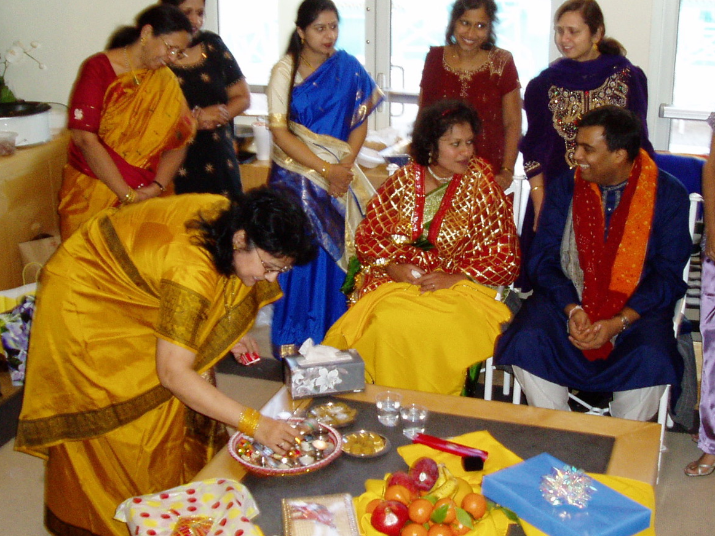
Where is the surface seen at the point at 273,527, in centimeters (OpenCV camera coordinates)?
(-18, 54, 199)

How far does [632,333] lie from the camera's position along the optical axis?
3031 mm

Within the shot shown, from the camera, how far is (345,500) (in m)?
2.02

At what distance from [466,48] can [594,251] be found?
1028mm

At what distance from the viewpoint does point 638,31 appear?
13.9 feet

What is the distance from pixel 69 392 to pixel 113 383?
133 mm

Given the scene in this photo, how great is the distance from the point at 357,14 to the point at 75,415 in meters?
2.94

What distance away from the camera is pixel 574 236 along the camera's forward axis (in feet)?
10.5

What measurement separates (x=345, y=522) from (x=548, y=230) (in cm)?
160

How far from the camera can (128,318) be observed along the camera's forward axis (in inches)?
97.9

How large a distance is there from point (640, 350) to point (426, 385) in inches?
27.5

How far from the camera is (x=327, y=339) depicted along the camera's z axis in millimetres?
3193

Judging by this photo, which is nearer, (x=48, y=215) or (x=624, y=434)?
(x=624, y=434)

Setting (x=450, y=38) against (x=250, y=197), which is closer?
(x=250, y=197)

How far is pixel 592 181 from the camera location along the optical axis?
10.2 feet

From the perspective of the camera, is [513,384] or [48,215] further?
[48,215]

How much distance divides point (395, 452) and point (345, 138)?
182 centimetres

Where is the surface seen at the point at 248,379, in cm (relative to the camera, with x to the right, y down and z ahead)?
(-44, 45, 389)

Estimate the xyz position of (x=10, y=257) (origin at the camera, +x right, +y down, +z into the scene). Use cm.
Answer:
(-150, -5, 420)

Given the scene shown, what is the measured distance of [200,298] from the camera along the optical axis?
2.23 m

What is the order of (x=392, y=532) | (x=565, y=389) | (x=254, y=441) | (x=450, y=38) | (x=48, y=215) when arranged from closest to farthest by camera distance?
1. (x=392, y=532)
2. (x=254, y=441)
3. (x=565, y=389)
4. (x=450, y=38)
5. (x=48, y=215)

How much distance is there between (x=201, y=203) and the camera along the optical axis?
241 centimetres

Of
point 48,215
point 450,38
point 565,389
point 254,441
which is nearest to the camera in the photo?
point 254,441
